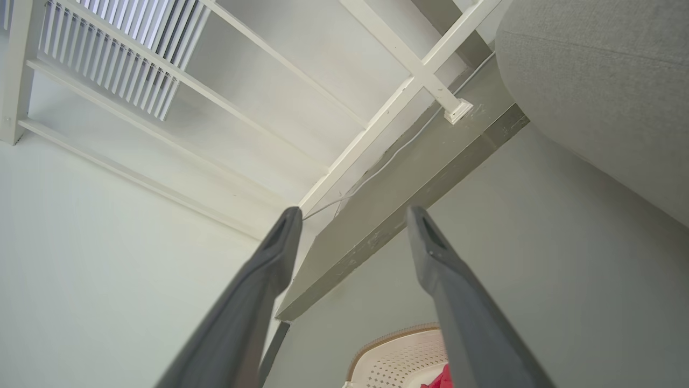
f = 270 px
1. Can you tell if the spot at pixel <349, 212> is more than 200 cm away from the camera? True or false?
false
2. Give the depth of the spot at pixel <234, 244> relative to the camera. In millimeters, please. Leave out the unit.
1008
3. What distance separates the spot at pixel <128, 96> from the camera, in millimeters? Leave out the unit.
775
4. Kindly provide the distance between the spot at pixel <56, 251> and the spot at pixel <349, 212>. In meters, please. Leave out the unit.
0.939
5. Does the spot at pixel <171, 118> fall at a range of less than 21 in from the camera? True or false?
false
